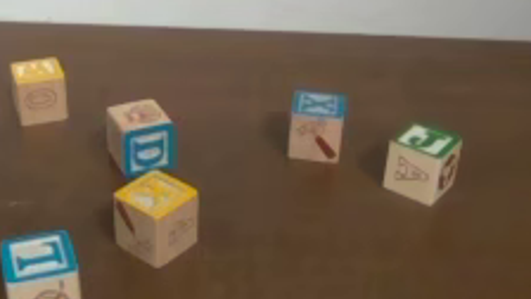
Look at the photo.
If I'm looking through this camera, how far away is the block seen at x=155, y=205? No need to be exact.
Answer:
36 centimetres
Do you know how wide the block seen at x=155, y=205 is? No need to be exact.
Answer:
4 centimetres
